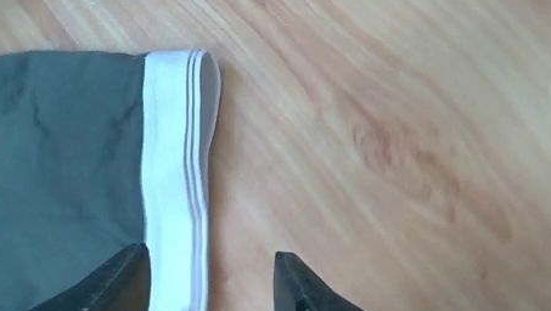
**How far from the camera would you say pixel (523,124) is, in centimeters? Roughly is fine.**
24 cm

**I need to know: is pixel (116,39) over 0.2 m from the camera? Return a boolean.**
true

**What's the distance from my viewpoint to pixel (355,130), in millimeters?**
255 mm

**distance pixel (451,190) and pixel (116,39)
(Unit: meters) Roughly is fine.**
0.19 m

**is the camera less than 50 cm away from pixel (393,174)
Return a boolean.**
true

